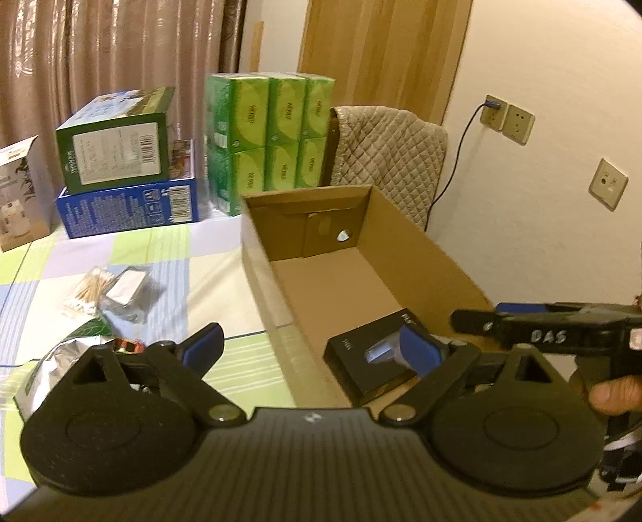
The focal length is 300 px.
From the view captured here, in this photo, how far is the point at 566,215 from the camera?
0.53 metres

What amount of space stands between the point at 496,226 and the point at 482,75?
0.45 meters

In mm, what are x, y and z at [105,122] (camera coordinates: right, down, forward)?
(-326, -207, 354)

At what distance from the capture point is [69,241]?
0.44 meters

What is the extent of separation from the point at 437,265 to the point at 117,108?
583mm

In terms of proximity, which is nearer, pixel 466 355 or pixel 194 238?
pixel 466 355

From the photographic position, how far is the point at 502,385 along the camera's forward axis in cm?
6.2

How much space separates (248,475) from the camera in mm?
42

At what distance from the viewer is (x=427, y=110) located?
79.3 cm

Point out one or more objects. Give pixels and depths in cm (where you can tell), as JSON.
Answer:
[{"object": "open cardboard box", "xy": [417, 257], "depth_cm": 40.0}, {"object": "flat black product box", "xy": [369, 361], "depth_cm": 31.6}, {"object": "small grey packet", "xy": [124, 292], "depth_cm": 34.7}, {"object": "white carton", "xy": [20, 192]}, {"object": "silver foil pouch", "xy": [60, 369]}, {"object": "blue carton", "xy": [128, 209], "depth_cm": 46.4}]

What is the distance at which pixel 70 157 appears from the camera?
35.7 cm

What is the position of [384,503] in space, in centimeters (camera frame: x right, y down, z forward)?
(1.2, 4.1, 3.6)

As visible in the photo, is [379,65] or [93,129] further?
[379,65]

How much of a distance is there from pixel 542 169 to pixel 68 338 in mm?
982

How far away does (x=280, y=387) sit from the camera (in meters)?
0.33

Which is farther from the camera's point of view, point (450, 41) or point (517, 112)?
point (450, 41)

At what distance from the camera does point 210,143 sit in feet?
1.67

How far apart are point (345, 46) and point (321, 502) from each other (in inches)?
30.62
